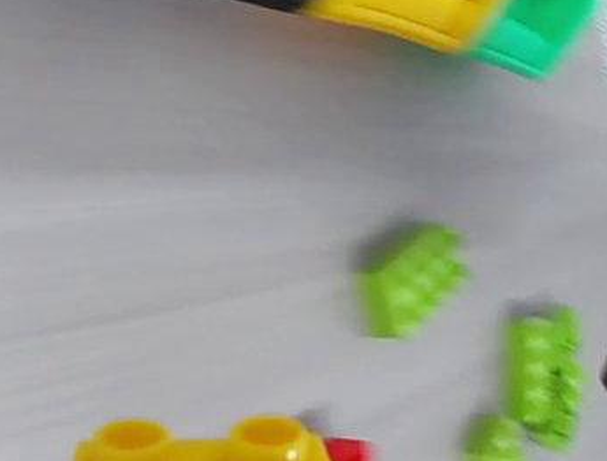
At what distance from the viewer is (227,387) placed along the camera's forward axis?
26.6cm

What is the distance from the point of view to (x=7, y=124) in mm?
204

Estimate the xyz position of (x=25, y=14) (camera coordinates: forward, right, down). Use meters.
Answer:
(0.211, -0.084, -0.068)

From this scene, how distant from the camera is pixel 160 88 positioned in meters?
0.25

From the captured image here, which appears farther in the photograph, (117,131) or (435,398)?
(435,398)

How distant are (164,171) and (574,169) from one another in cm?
45.2

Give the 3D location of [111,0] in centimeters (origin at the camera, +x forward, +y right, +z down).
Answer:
(23.9, -6.3, -7.9)

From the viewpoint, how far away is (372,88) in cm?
35.9

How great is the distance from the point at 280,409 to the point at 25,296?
0.402 feet

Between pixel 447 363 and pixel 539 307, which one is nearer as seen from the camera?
pixel 447 363

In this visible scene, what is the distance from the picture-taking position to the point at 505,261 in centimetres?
47.2

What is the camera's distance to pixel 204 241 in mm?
263

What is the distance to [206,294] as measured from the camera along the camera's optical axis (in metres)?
0.26

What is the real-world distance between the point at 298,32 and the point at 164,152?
100 millimetres

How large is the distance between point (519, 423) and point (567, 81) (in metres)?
0.32

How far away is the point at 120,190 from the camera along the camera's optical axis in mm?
235

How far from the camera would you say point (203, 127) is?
26.8cm

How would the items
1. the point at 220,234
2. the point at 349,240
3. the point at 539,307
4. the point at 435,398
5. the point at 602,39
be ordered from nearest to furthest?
the point at 220,234 < the point at 349,240 < the point at 435,398 < the point at 539,307 < the point at 602,39

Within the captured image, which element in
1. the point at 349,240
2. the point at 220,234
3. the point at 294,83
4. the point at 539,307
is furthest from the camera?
the point at 539,307

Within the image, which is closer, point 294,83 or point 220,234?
point 220,234

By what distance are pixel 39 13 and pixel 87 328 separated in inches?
3.94

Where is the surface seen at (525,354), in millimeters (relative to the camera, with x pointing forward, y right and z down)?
(441, 140, 74)
